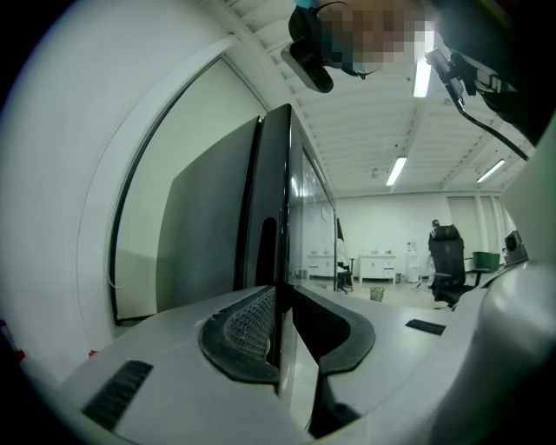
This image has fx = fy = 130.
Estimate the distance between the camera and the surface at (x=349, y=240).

About 4.02 m from the camera.

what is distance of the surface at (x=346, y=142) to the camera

That's 2.33 m.

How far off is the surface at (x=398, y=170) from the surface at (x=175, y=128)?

It comes to 3.88 m.

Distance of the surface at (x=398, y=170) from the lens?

The surface at (x=398, y=170) sits about 2.32 m away.

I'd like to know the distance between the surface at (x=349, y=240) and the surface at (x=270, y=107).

Estimated: 4.15 m.

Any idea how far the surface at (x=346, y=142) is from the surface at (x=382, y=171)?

It comes to 1.62 m.

